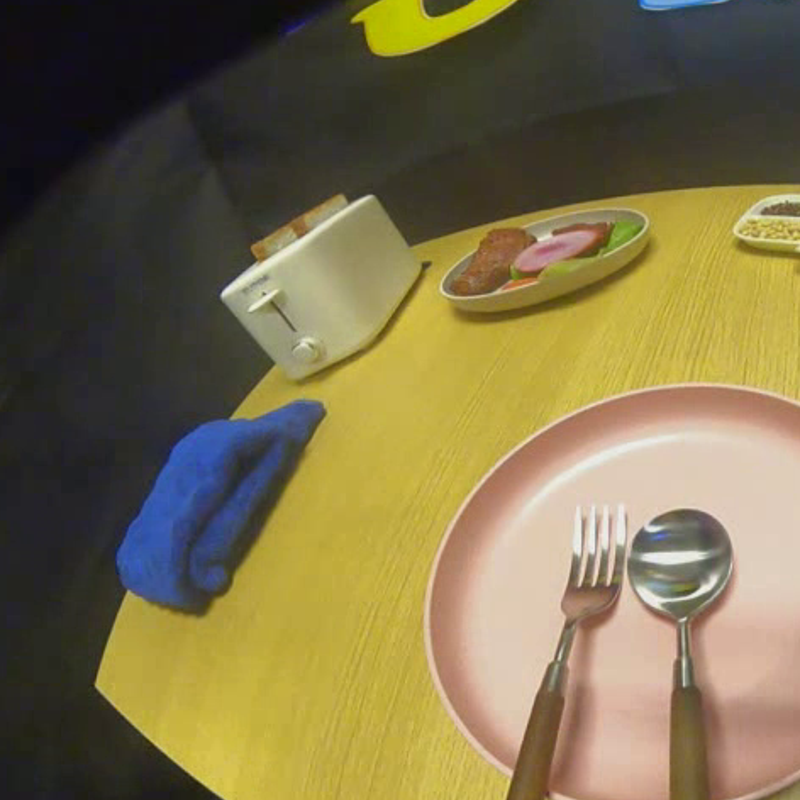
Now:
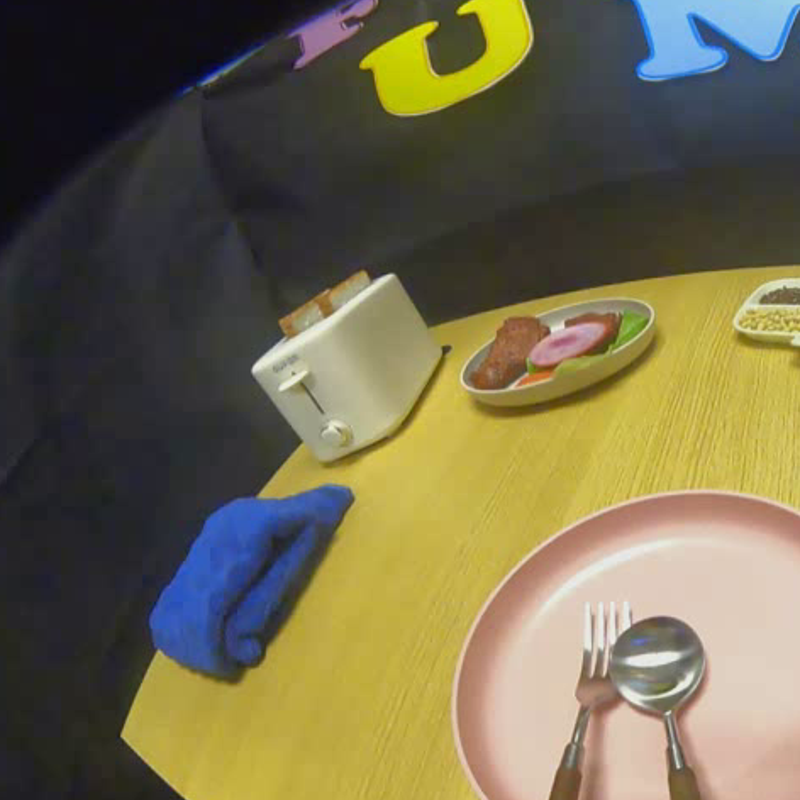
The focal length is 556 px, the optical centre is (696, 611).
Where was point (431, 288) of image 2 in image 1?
[412, 210]
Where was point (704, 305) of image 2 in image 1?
[702, 215]
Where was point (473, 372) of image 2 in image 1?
[454, 280]
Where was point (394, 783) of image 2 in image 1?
[364, 712]
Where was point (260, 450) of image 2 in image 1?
[233, 380]
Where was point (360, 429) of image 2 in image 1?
[333, 344]
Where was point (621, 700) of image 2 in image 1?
[618, 610]
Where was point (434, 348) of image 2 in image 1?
[414, 264]
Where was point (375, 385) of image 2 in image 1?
[350, 301]
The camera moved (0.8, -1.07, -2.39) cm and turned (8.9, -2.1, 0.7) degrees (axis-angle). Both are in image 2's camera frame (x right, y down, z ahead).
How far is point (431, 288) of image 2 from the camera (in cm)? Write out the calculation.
Match in image 1: (412, 210)
Lens distortion: too large to triangulate
Depth by eye: about 66.2 cm
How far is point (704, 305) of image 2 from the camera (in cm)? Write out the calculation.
Match in image 1: (702, 215)
Lens distortion: too large to triangulate
Depth by eye: about 52.5 cm
